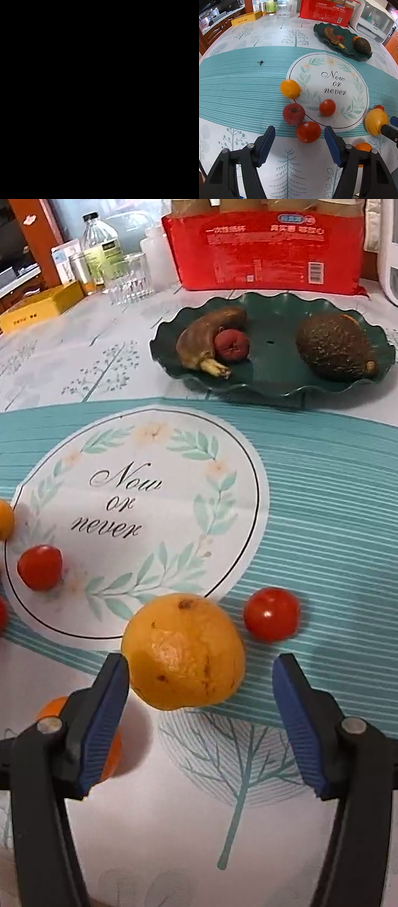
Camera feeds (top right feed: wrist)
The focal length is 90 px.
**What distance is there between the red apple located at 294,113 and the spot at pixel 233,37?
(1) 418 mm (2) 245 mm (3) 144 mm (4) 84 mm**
1

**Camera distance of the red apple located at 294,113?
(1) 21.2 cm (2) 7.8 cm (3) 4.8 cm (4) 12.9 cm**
4

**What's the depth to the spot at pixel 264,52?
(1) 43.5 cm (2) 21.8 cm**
2

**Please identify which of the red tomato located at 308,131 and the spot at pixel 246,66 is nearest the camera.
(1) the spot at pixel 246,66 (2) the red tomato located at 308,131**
2

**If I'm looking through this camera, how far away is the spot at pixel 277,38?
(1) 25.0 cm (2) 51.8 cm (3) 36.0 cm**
1

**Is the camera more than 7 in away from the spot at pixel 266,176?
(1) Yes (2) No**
2

